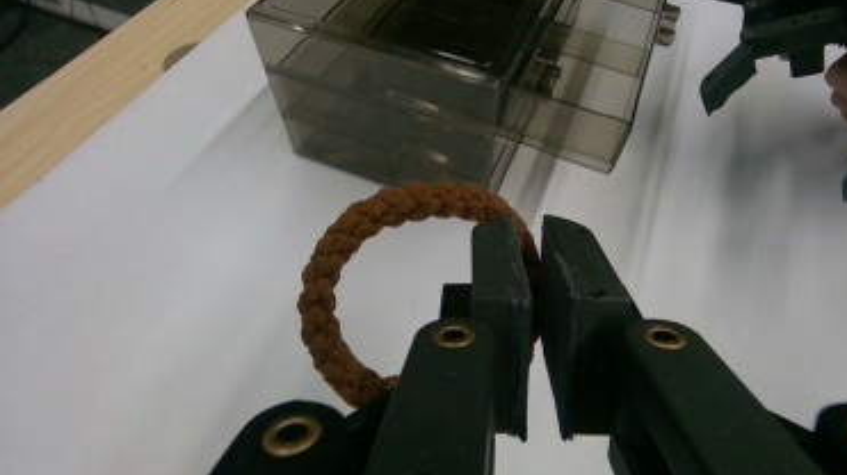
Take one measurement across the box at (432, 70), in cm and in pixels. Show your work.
Physical span ≈ 20.2 cm
Opposite edges: (268, 70), (644, 70)
Span in pixels = 644 - 268 = 376 px
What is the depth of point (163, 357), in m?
0.245
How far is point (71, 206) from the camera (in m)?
0.289
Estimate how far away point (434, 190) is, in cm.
9.8
